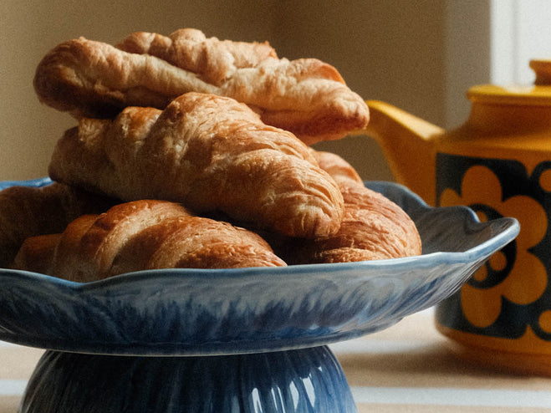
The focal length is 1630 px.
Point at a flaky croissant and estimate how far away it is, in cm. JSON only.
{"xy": [199, 71], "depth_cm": 69.3}
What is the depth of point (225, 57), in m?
0.696
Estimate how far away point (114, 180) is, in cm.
65.8
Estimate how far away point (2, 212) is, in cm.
67.7
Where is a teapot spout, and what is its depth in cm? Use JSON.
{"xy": [406, 146], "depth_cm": 87.6}
